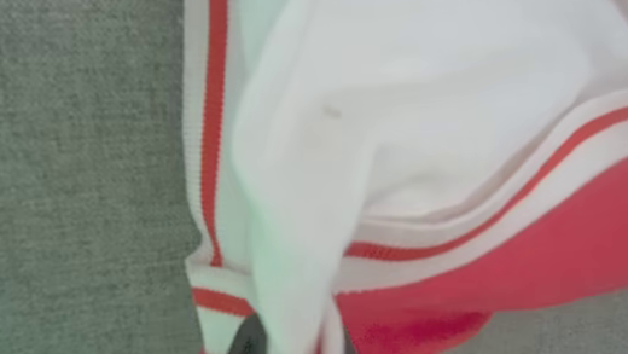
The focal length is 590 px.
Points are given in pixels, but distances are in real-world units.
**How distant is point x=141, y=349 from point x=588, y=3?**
Just about 13.5 cm.

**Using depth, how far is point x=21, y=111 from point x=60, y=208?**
About 2.1 cm, straight-line.

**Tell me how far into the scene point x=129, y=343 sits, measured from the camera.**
13.0 cm from the camera.

